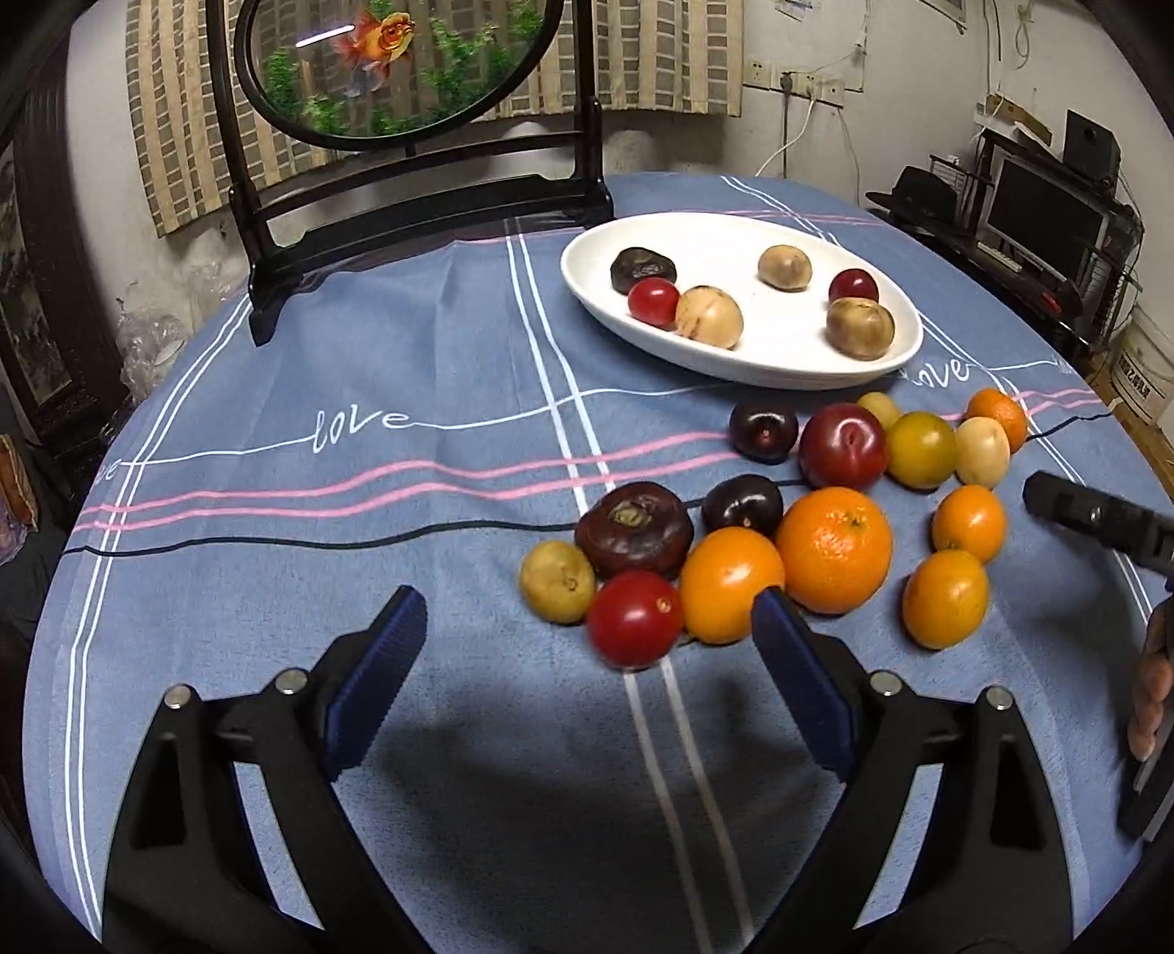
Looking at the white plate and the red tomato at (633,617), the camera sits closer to the red tomato.
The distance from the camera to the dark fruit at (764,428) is nineteen centimetres.
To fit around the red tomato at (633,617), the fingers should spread three centimetres.
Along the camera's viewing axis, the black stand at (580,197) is thirty-nine centimetres out.
